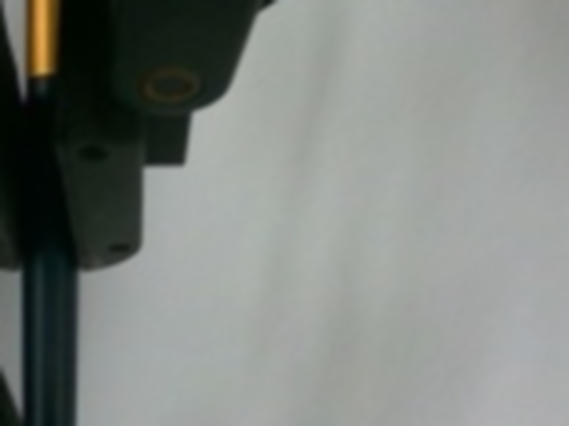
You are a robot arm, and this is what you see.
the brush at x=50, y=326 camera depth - 86 millimeters
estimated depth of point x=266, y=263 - 179 millimeters
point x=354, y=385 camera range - 177 millimeters
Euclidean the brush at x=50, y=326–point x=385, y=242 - 107 millimeters
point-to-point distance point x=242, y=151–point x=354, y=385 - 59 millimeters
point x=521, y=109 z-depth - 184 millimeters
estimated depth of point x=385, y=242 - 180 millimeters
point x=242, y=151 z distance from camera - 180 millimeters
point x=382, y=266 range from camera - 180 millimeters
